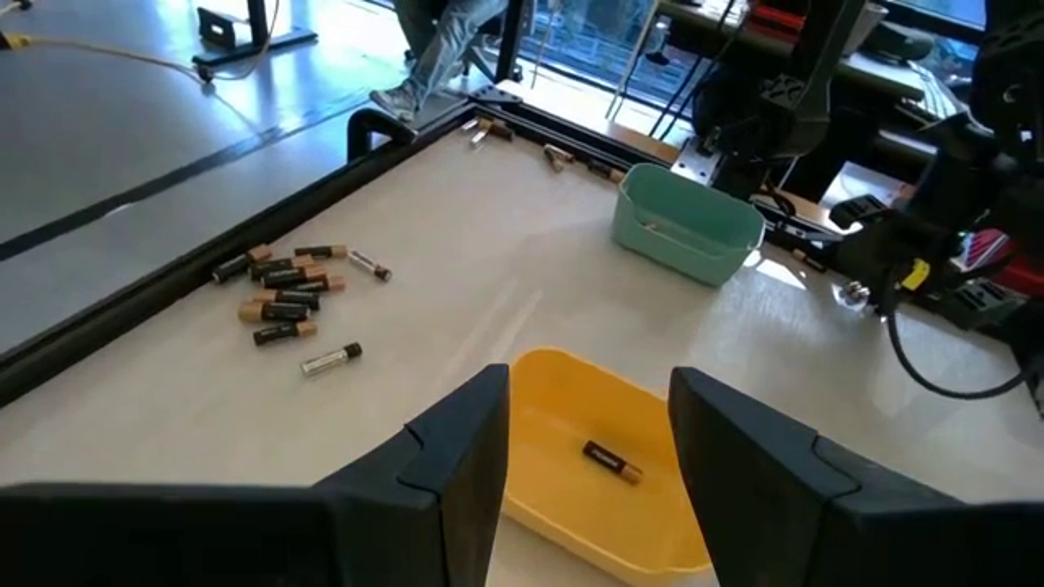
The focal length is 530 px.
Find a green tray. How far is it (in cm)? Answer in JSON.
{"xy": [685, 224], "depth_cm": 62.9}
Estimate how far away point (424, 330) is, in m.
0.43
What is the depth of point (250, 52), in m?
2.84
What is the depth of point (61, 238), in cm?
161.0
